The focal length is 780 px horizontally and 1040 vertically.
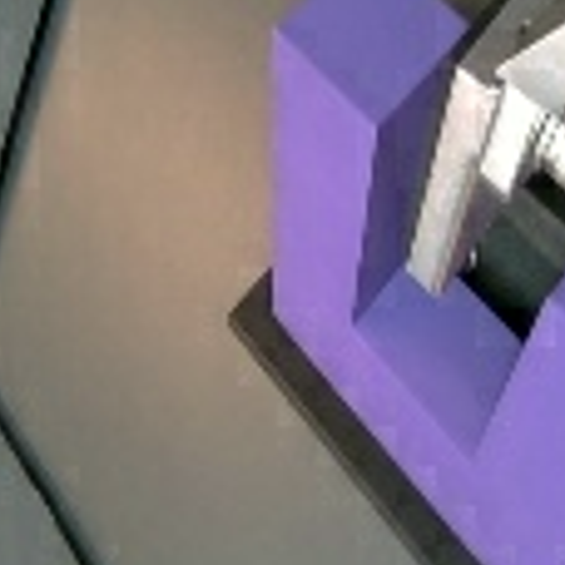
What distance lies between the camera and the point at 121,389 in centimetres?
33.8

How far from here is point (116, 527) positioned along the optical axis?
0.350m

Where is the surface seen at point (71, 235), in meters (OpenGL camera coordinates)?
(-0.096, 0.016, -0.344)

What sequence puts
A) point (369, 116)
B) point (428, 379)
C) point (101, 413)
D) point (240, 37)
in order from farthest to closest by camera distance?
point (101, 413) → point (240, 37) → point (428, 379) → point (369, 116)

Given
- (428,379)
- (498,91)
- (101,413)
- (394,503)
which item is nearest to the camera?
(498,91)

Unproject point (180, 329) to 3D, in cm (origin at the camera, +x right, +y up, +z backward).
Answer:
(-4.2, -1.4, -31.5)

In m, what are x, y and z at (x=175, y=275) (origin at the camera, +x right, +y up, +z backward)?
(-0.044, 0.002, -0.313)

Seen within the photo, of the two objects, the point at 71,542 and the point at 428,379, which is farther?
the point at 71,542

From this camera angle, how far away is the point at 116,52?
31.6cm

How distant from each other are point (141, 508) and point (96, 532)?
33 millimetres

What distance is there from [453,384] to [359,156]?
0.207ft

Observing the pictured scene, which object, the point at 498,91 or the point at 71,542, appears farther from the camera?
the point at 71,542

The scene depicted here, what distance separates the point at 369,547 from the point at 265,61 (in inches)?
5.31

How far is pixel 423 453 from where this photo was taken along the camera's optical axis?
0.217 meters

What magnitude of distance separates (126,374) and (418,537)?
15.4 cm

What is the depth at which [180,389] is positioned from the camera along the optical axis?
31.9 cm

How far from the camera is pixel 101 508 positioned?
0.354 m

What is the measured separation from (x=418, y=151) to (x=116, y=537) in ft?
0.752

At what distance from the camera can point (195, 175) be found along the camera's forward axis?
302 mm

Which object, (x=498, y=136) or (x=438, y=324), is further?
(x=438, y=324)

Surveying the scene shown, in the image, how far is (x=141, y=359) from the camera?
0.329 m

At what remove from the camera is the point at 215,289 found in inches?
11.92
